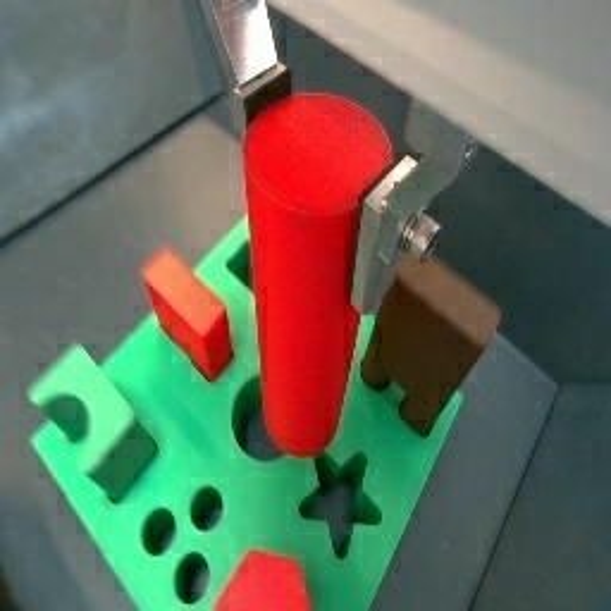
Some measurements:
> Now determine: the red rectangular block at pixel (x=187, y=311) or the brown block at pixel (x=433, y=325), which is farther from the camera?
red rectangular block
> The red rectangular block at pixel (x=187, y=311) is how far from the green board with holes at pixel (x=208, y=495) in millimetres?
100
